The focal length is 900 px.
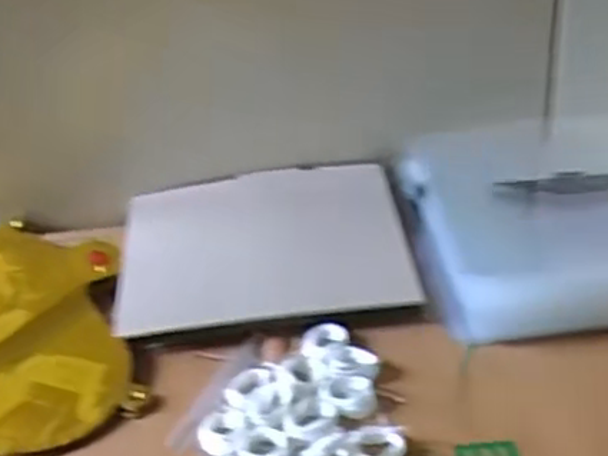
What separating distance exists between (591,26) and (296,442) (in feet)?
1.32

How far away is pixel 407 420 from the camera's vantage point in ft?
1.64

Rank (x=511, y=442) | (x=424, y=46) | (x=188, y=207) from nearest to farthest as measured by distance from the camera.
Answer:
(x=511, y=442)
(x=188, y=207)
(x=424, y=46)

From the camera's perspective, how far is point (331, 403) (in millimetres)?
508

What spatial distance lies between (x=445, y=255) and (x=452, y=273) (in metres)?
0.02

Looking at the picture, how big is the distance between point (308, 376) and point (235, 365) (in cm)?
5.0

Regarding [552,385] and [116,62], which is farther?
[116,62]

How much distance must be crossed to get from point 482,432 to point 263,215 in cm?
26.1

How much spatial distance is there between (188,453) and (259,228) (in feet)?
0.71

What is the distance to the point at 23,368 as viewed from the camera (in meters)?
0.56

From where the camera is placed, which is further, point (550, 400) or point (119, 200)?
point (119, 200)

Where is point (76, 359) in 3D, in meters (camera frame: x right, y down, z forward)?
(-0.143, 0.083, 0.558)

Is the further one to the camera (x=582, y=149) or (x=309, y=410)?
(x=582, y=149)

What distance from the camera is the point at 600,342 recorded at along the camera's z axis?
548 mm

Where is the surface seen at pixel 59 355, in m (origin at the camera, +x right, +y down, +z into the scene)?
(-0.155, 0.081, 0.563)

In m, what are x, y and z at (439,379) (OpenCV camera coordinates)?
(0.079, 0.089, 0.528)

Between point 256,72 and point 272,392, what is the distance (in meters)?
0.32

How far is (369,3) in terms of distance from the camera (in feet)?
2.57

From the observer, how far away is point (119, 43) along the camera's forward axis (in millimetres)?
698

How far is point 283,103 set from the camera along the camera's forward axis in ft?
2.47

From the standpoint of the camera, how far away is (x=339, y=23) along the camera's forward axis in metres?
0.78

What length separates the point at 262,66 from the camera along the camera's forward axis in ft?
2.45

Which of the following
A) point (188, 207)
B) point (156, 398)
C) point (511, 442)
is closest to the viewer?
point (511, 442)
